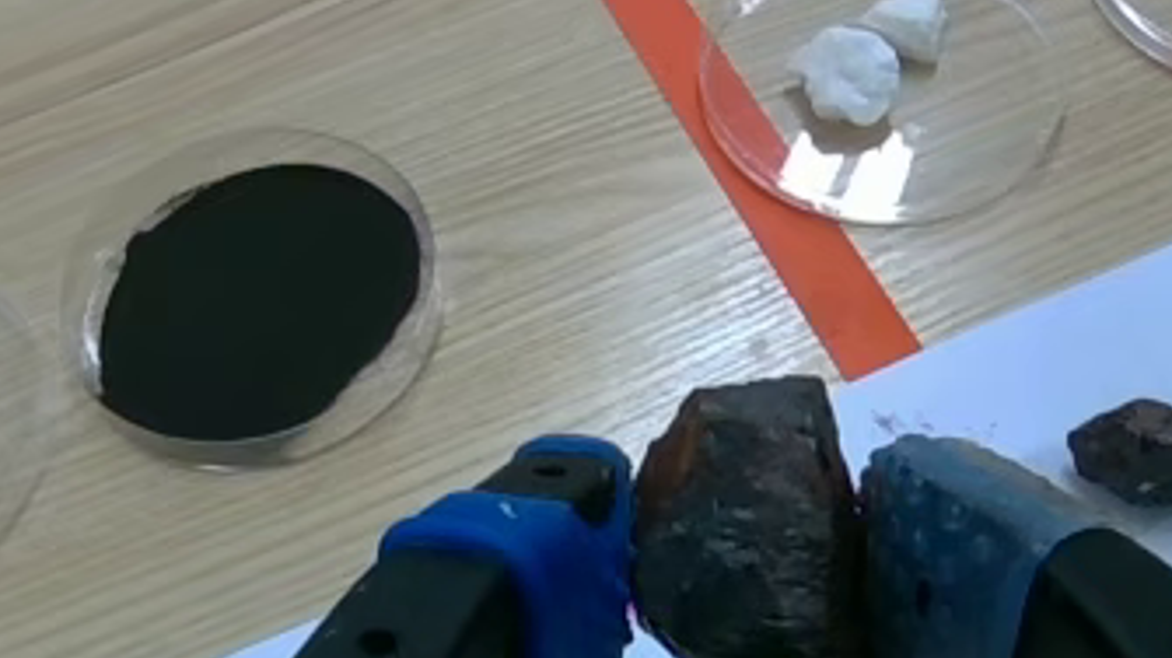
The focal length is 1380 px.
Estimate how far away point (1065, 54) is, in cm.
35.4
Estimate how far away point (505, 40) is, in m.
0.365
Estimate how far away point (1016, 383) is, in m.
0.310
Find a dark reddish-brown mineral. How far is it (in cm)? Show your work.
Pixel: (743, 530)
Endpoints: (638, 549), (862, 549)
Apparent span = 862 - 638 = 224 px
Actual span ~ 2.2 cm
Distance from the camera = focal length * actual span / apparent span = 1380 * 2.2 / 224 = 13.6 cm
